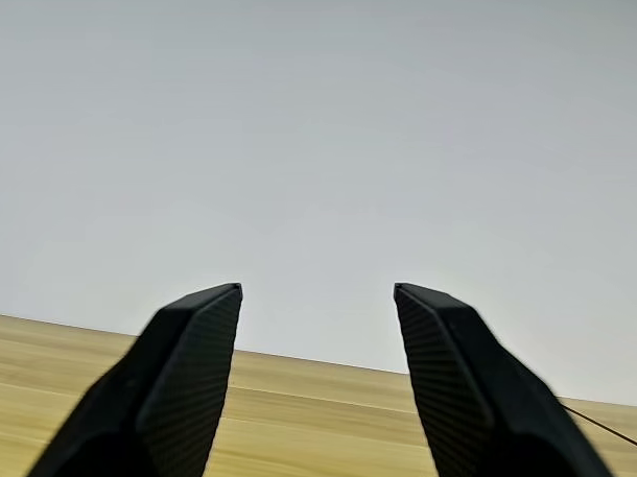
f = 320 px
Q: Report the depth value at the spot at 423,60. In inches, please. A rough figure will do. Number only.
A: 26
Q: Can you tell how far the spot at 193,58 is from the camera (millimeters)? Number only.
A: 685
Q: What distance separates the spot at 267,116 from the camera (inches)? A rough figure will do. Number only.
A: 27
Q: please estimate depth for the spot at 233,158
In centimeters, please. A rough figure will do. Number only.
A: 72
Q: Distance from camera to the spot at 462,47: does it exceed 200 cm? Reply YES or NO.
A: NO
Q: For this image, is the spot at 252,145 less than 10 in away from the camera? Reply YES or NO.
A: NO
